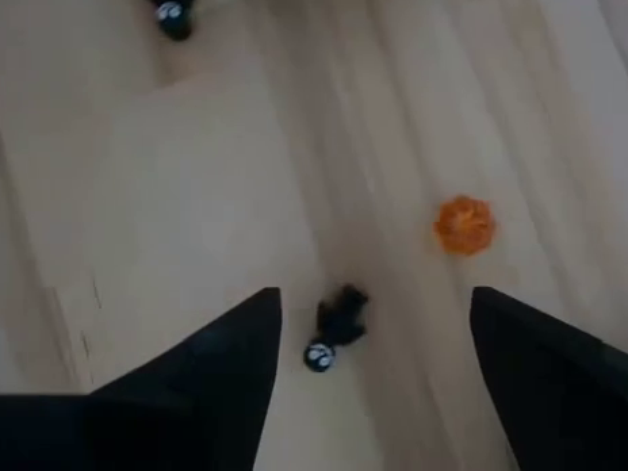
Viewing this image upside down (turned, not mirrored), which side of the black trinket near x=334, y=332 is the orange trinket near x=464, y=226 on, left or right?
Left.

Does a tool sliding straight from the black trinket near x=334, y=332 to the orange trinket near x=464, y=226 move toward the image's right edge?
Yes.

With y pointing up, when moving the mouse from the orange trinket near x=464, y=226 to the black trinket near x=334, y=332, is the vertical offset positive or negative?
Negative.

